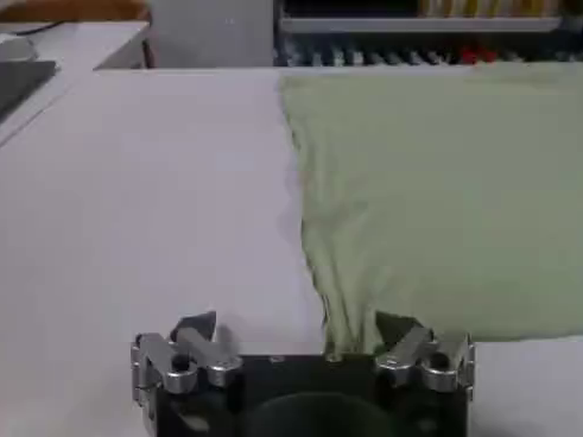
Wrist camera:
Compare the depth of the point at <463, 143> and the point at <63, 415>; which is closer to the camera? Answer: the point at <63, 415>
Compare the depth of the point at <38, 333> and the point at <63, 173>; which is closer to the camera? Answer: the point at <38, 333>
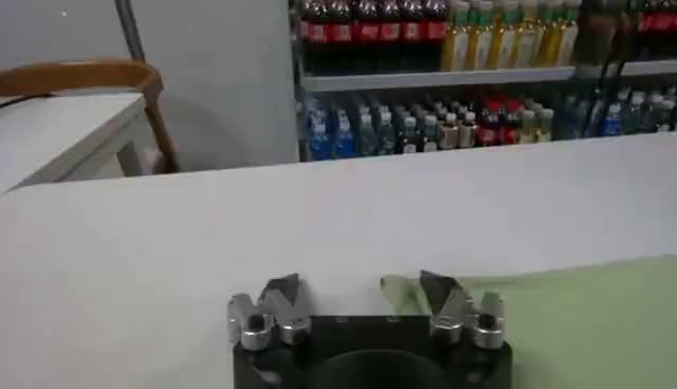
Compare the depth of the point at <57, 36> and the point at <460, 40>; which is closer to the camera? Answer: the point at <460, 40>
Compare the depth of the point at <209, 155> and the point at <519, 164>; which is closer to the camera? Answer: the point at <519, 164>
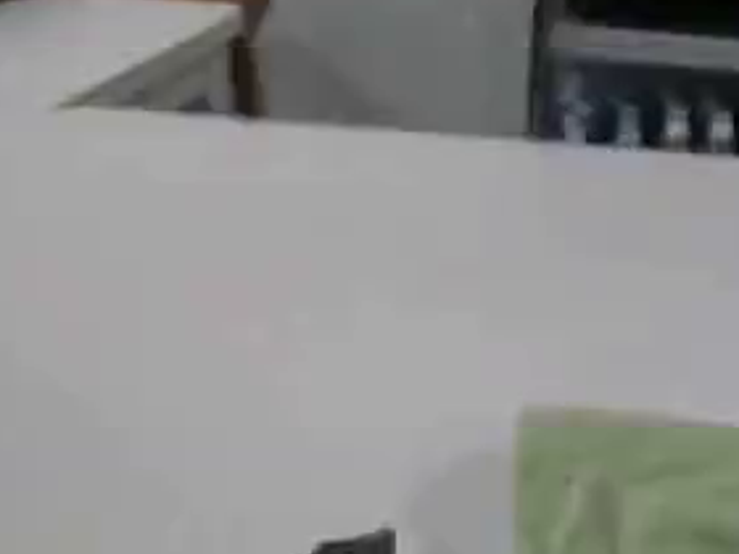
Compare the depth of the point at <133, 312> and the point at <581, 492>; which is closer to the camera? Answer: the point at <581, 492>
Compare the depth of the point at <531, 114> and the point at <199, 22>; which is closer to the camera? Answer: the point at <199, 22>
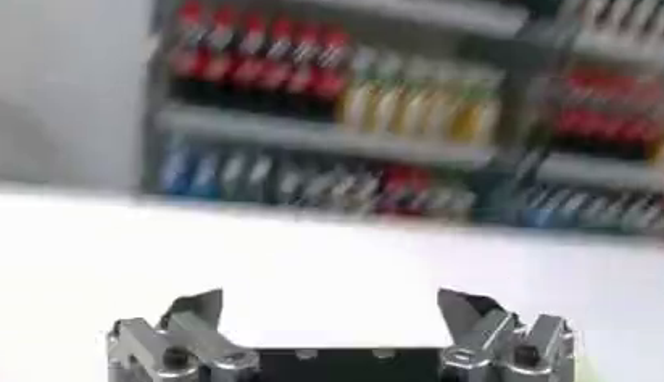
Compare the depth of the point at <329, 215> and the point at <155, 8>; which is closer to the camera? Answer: the point at <155, 8>
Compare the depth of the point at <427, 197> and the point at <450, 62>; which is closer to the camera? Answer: the point at <427, 197>
